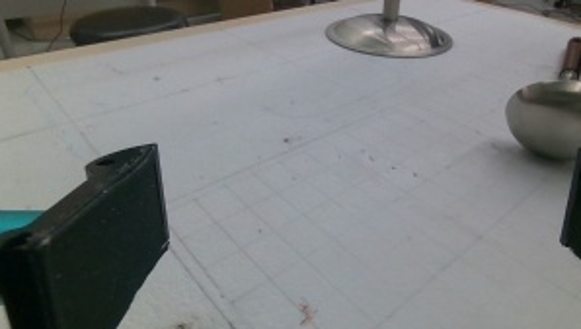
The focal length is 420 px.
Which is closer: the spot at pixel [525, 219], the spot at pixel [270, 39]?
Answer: It looks like the spot at pixel [525, 219] is nearer.
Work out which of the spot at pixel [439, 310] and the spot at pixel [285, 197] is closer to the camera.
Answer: The spot at pixel [439, 310], it seems.
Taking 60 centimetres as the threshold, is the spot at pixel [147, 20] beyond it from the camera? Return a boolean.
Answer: True
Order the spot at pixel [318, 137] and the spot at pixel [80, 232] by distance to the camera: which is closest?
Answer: The spot at pixel [80, 232] is nearer the lens.
